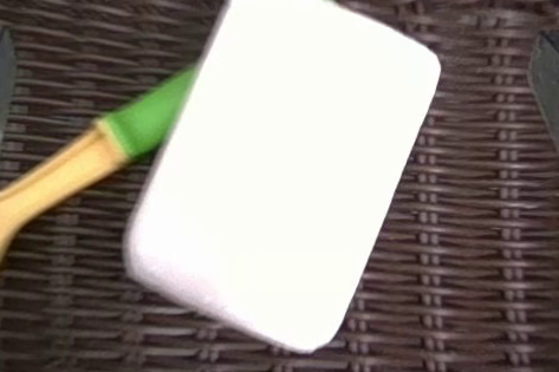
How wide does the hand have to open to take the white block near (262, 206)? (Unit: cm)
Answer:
Probably around 5.9 cm.
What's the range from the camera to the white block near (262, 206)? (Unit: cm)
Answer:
Roughly 19.5 cm from the viewpoint.
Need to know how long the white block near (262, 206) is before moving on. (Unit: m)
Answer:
About 0.088 m, I think.
